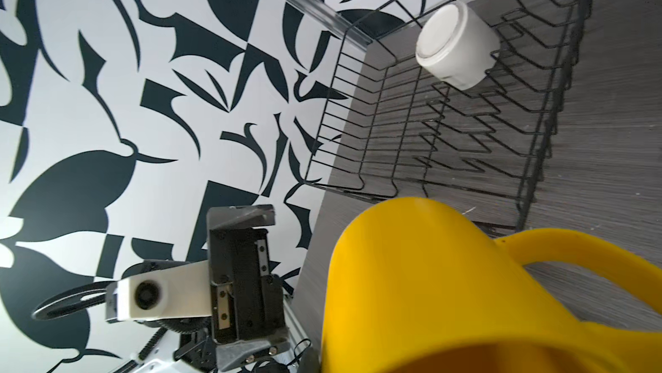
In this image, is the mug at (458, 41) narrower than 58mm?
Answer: nope
